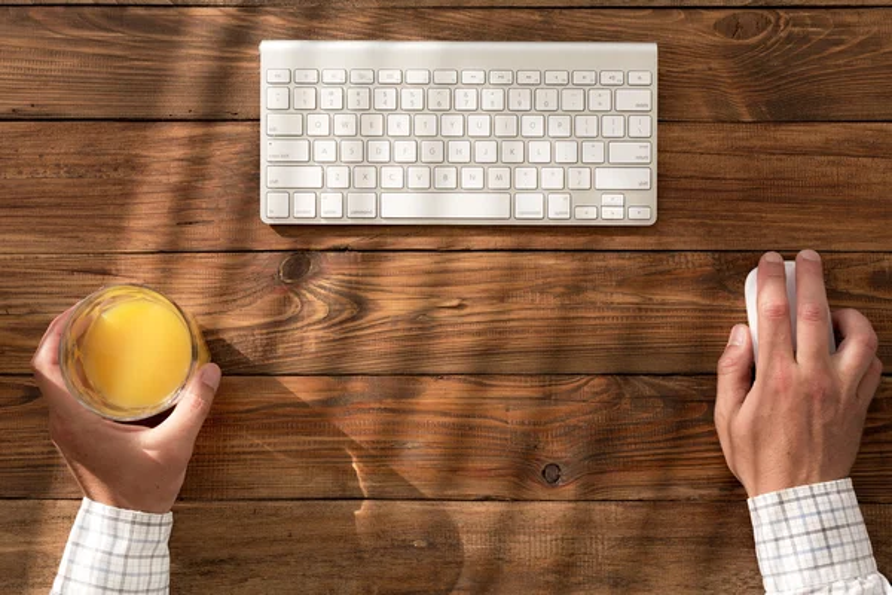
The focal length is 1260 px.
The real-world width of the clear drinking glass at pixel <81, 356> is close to 8.8cm.
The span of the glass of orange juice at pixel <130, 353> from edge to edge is 8.8cm.
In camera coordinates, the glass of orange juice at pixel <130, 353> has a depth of 81.7cm.
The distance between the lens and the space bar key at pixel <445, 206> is 87.6cm.
